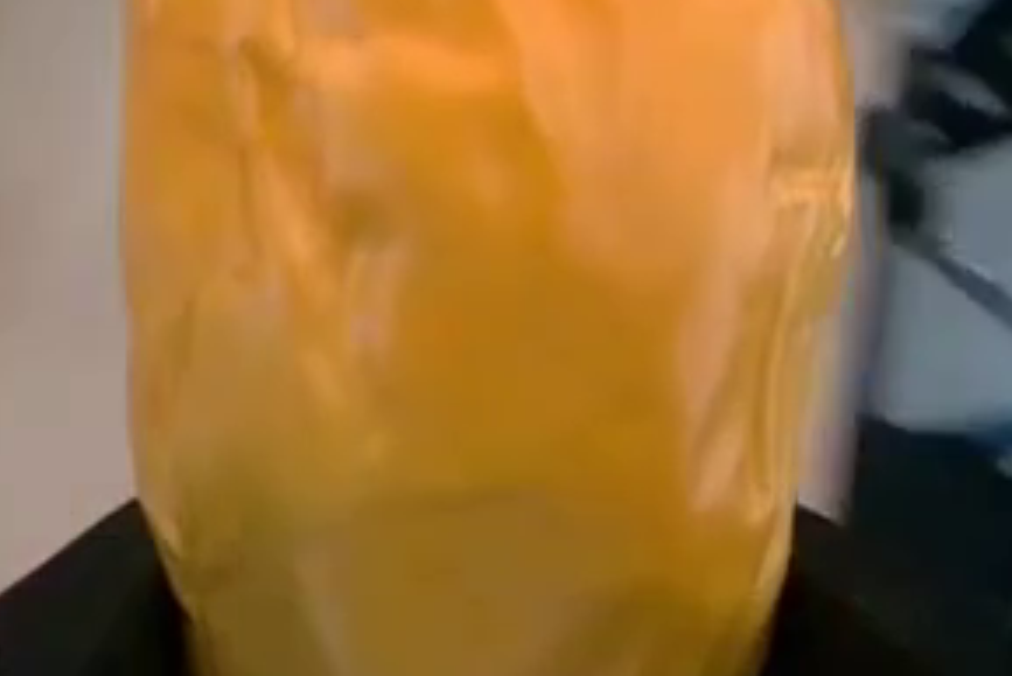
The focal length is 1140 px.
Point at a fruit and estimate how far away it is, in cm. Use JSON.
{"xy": [456, 299], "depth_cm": 7.3}
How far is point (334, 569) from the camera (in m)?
0.079
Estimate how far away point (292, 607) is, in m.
0.080
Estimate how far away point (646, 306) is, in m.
0.073
